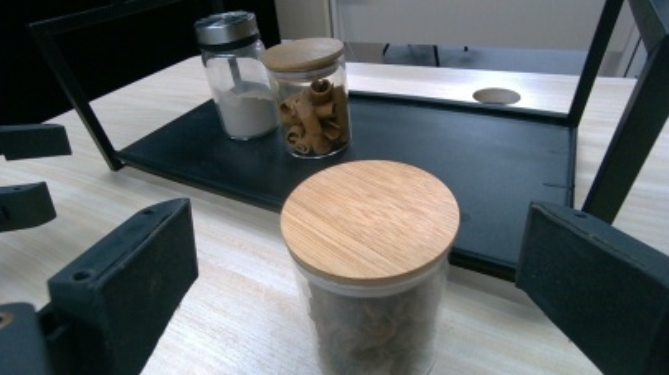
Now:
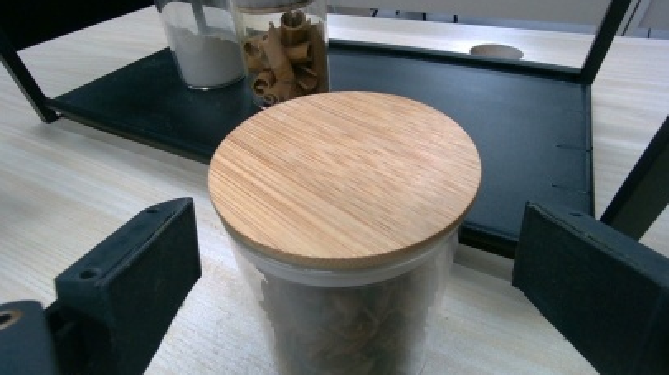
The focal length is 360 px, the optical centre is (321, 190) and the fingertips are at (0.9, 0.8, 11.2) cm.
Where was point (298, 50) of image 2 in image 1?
[324, 108]
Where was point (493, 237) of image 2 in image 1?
[488, 262]
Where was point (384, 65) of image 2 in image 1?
[396, 113]
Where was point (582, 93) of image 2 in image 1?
[568, 135]
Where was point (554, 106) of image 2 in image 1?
[543, 148]
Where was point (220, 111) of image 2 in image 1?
[259, 158]
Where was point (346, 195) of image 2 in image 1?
[372, 238]
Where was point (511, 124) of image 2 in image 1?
[505, 166]
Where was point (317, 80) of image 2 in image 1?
[340, 131]
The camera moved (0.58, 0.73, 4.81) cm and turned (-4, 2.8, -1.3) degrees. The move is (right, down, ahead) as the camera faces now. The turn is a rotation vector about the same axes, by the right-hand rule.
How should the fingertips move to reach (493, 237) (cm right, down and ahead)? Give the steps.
Match in image 1: (488, 262)
Lens distortion: small
Corrected for the turn = (488, 262) rotated by (4, -2.8, 1.3) degrees = (464, 238)
Disparity in x = 464 - 493 = -29 px
Pixels from centre = 464 - 321 = 143 px
Depth = (focal length * move right - pixels from centre * move ahead) / disparity = (360 * 0.58 - 143 * 4.81) / (-29) = (208.8 - 687.83) / (-29) = -479.03 / (-29) = 16.5 cm
Right of the camera = (x - centre x) * depth / focal length = (493 - 321) * 16.5 / 360 = 7.9 cm
Down from the camera = (y - centre y) * depth / focal length = (237 - 190) * 16.5 / 360 = 2.2 cm
Offset = (right, down, depth) - fingertips = (7.9, 2.2, 16.5) - (0.9, 0.8, 11.2) = (7.0, 1.4, 5.3) cm
If I closed now, would that point be between the fingertips? no
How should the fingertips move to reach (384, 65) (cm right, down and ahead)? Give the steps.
Match in image 1: (396, 113)
Lens distortion: small
Corrected for the turn = (396, 113) rotated by (4, -2.8, 1.3) degrees = (381, 89)
Disparity in y = 89 - 65 = 24 px
Pixels from centre = 89 - 190 = -101 px
Depth = (focal length * move down - pixels from centre * move ahead) / disparity = (360 * 0.73 - (-101) * 4.81) / 24 = (262.8 - (-485.81)) / 24 = 748.61 / 24 = 31.2 cm
Right of the camera = (x - centre x) * depth / focal length = (384 - 321) * 31.2 / 360 = 5.5 cm
Down from the camera = (y - centre y) * depth / focal length = (65 - 190) * 31.2 / 360 = -10.8 cm
Offset = (right, down, depth) - fingertips = (5.5, -10.8, 31.2) - (0.9, 0.8, 11.2) = (4.6, -11.6, 20.0) cm
If I closed now, would that point be between the fingertips? no
